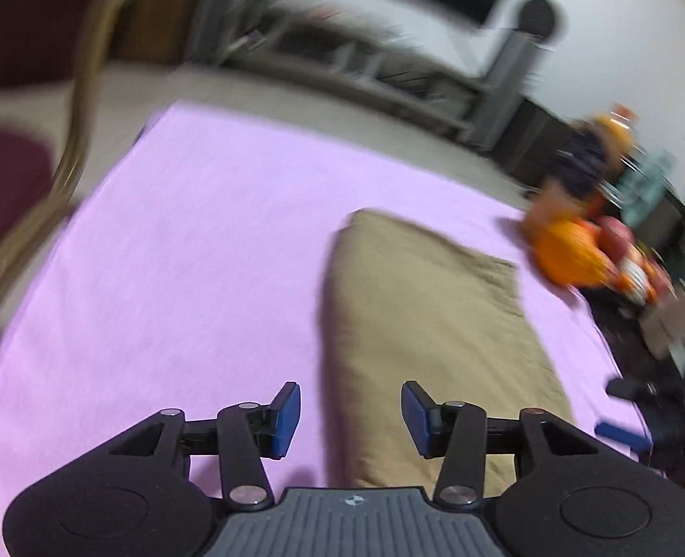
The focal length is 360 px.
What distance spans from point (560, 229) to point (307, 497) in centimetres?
51.6

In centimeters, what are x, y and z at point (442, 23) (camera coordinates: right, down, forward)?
(61.8, -165.7, 182.5)

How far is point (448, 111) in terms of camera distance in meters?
2.106

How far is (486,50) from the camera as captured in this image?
1.938 metres

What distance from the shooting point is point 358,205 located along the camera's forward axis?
39.7 centimetres

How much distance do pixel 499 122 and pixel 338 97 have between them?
108.8cm

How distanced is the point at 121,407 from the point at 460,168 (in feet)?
6.631

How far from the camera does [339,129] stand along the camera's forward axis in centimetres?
163.2

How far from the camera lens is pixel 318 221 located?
0.347m

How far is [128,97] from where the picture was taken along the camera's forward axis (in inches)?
49.76

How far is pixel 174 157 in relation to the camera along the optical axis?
344mm

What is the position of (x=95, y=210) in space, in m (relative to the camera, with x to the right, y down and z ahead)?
(-0.213, -0.063, 0.254)

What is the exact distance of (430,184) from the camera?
0.526 metres

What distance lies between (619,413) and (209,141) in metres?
0.593

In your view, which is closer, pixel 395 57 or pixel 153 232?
pixel 153 232

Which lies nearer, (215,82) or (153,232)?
(153,232)

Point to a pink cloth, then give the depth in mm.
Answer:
(185, 263), 253 mm

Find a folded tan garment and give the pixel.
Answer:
(427, 321)

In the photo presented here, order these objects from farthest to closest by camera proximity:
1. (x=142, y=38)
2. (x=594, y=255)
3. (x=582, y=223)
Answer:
(x=142, y=38) > (x=582, y=223) > (x=594, y=255)
